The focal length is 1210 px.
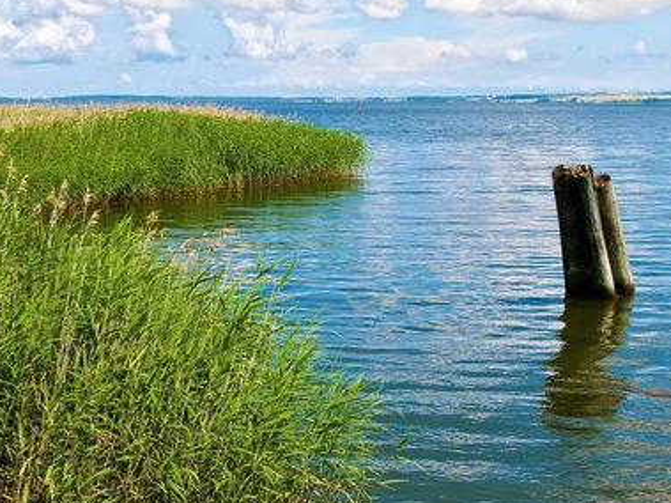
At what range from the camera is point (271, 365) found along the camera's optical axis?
10580 mm

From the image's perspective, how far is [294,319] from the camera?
16.3m

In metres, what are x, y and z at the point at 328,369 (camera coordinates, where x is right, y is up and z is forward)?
(-0.09, -1.41, 14.59)

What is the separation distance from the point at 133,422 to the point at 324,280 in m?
13.8

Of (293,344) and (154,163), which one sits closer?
(293,344)

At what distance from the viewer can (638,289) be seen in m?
20.8

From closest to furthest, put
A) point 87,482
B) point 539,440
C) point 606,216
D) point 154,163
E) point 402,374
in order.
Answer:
point 87,482, point 539,440, point 402,374, point 606,216, point 154,163

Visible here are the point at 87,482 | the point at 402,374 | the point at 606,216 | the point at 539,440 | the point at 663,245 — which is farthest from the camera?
the point at 663,245

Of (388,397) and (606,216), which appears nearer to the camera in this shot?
(388,397)

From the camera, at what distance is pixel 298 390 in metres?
9.05

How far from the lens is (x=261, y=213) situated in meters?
34.1

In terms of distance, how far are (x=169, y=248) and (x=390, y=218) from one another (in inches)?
896

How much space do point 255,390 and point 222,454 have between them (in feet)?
1.99

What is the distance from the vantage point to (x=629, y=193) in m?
41.4

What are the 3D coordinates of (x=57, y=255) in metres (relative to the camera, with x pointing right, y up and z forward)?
(-2.16, -0.03, 9.42)

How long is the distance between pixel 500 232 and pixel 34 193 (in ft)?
36.9

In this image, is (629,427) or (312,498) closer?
(312,498)

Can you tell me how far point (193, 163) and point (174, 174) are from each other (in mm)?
999

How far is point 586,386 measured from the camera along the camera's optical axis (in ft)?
46.7

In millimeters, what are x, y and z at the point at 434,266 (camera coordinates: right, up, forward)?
(1949, -295, 23924)

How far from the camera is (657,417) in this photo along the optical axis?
42.2 ft

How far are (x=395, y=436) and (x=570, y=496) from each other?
7.37ft

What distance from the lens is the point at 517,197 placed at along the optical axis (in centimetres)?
4035
